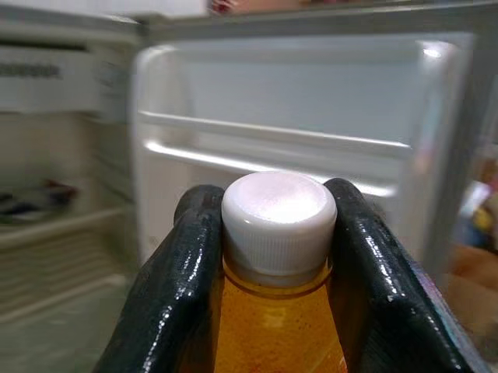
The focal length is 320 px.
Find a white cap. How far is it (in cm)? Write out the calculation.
Position in the image: (278, 215)
Endpoints: (225, 229), (333, 229)
Size in the image = 333 - 225 = 108 px
True size ≈ 2.5 cm
Distance = focal length · true size / size in the image = 320 · 2.5 / 108 = 7.4 cm
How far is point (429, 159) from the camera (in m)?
0.246
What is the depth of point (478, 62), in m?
0.247
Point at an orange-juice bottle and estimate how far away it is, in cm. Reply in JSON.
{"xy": [277, 328], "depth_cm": 8.2}
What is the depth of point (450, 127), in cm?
24.3
